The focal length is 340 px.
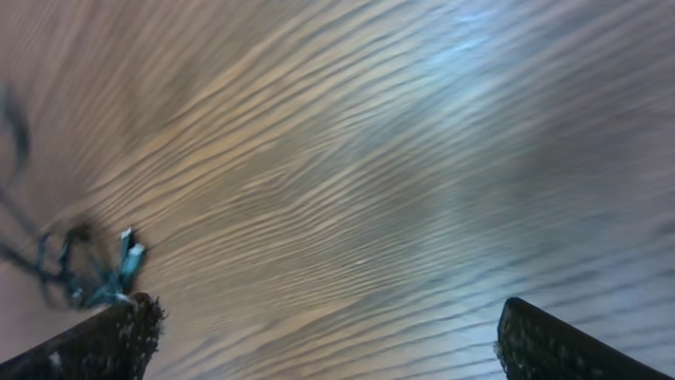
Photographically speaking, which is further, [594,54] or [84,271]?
[84,271]

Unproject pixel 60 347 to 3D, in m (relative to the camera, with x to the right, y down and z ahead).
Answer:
(-0.051, 0.030, 0.063)

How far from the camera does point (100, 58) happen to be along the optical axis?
0.254m

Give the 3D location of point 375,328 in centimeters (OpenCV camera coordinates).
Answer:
(2.6, 8.8, 21.5)

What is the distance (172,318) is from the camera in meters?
0.301

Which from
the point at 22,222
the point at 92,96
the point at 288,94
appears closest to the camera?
the point at 288,94

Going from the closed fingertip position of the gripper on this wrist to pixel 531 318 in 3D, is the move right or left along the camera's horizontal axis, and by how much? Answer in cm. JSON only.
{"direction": "right", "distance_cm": 4.7}

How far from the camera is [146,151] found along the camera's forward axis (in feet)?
0.851

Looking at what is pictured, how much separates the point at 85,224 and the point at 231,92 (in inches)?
8.72

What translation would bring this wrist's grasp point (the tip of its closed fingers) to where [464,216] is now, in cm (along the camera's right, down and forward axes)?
(6.7, -2.0, 8.0)

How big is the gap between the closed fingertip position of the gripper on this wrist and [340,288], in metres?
0.127

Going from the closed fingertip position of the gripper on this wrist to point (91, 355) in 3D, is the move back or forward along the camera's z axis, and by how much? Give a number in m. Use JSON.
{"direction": "back", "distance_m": 0.029}

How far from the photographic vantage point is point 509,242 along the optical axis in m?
0.169

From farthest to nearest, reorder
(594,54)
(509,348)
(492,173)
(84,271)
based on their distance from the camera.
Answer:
(84,271), (492,173), (594,54), (509,348)

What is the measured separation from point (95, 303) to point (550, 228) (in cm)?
41.0

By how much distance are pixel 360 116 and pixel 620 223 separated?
0.129 metres

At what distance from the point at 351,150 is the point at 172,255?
18.4 cm

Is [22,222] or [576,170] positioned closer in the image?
[576,170]

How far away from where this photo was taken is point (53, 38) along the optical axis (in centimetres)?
27.1

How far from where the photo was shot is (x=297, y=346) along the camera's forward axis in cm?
24.7

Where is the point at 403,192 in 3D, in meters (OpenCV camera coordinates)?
(0.037, 0.002, 0.185)

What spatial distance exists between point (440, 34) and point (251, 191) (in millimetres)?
145

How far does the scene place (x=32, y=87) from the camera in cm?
29.9

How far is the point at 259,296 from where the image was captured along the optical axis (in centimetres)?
25.0

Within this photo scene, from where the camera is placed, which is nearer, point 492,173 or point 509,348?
point 509,348

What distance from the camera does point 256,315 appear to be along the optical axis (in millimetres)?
256
